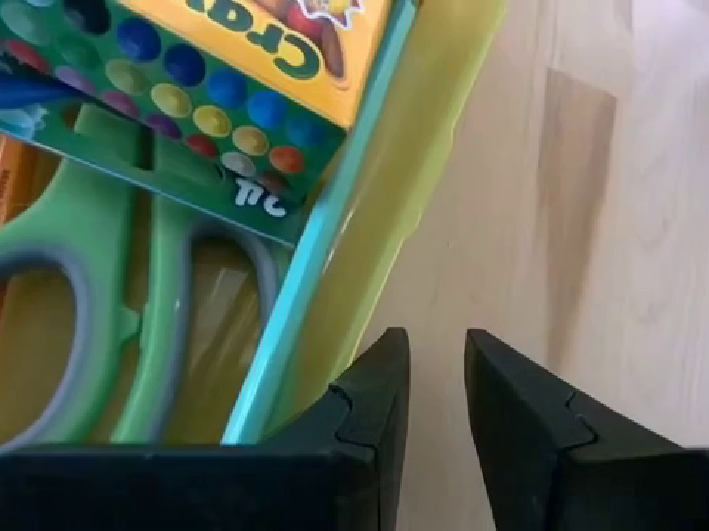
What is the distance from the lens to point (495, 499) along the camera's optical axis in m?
0.08

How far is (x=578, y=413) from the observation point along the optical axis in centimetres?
6.4

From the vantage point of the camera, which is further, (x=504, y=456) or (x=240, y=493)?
(x=504, y=456)

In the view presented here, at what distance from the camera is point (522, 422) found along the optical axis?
6.9 centimetres

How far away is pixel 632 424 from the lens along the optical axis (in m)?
0.06

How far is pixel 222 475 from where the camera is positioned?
0.116 ft

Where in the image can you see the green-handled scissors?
[117, 317]

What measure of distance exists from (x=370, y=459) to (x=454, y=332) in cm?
9.6

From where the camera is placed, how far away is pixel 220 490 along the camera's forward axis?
3.6 centimetres

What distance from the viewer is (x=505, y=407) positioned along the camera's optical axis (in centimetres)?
7.5

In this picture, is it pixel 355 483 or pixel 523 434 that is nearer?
pixel 355 483

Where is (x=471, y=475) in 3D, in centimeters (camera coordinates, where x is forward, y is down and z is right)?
(13.0, 5.9, 3.3)

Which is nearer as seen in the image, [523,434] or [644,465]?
[644,465]

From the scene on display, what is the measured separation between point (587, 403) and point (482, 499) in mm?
76

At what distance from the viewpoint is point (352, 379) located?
79mm

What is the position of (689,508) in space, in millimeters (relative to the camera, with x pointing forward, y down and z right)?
(35, 20, 27)

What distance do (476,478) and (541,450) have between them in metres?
0.08

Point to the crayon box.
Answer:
(242, 52)
